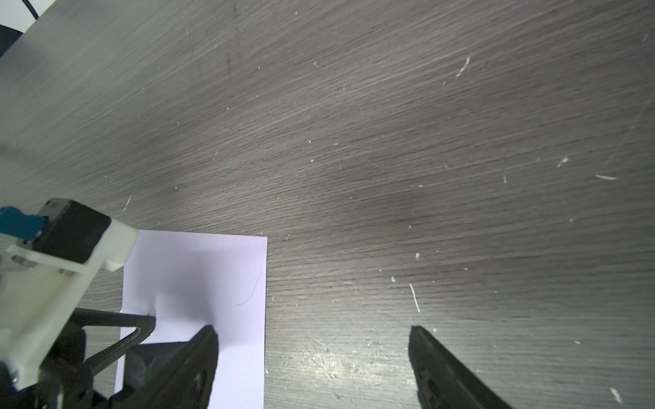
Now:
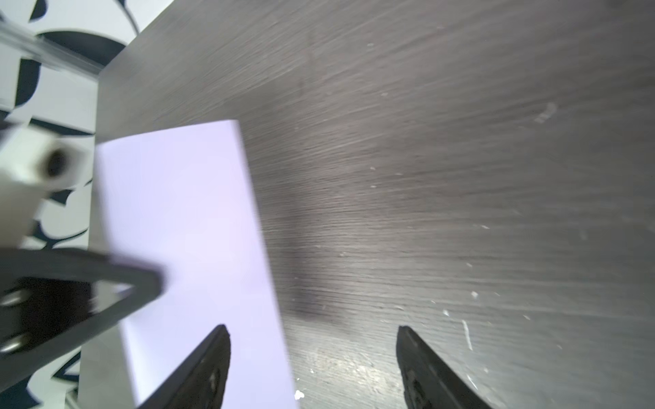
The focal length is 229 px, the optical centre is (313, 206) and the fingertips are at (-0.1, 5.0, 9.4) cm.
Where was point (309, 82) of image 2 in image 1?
[237, 57]
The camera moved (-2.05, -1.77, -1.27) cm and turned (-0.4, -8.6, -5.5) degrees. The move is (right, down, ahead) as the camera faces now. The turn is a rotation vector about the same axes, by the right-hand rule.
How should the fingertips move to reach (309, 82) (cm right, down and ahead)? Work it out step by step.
In image 1: (237, 57)
Lens distortion: small
Corrected for the turn = (237, 57) rotated by (0.4, 8.6, 5.5) degrees = (287, 55)
Shift in y = 55 - 82 = -27 px
Pixels from centre = 55 - 206 = -151 px
Depth = (focal length * move down - pixels from centre * move ahead) / shift = (229 * (-1.77) - (-151) * (-1.27)) / (-27) = (-405.33 - 191.77) / (-27) = -597.1 / (-27) = 22.1 cm
Right of the camera: about -0.4 cm
Down from the camera: about -11.3 cm
From the fingertips = (right, down, depth) - fingertips = (-0.4, -11.3, 22.1) - (-0.1, 5.0, 9.4) = (-0.3, -16.3, 12.7) cm
Between the fingers? no
